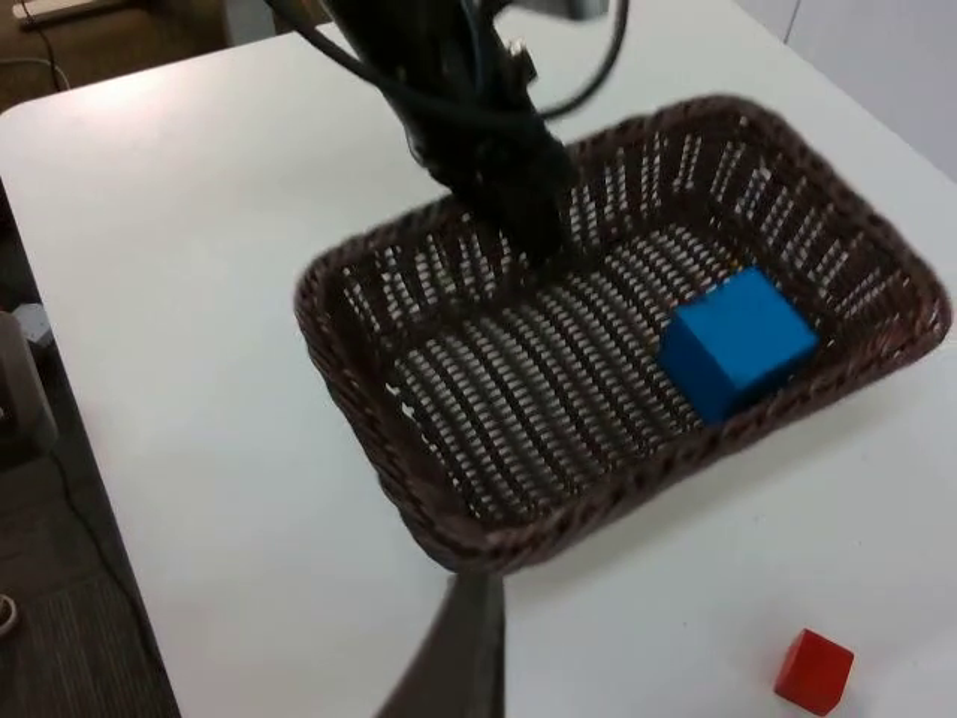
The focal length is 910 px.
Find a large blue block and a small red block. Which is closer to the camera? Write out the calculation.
Large blue block: at (736, 358), depth ≈ 53.3 cm
Small red block: at (815, 667), depth ≈ 47.8 cm
Comparison: 47.8 < 53.3
Answer: small red block
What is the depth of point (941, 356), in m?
0.644
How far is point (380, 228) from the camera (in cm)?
55.6
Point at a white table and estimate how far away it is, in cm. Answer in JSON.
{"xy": [181, 241], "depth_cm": 68.4}
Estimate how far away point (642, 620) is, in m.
0.519
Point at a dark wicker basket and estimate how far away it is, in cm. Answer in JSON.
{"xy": [494, 450], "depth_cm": 56.7}
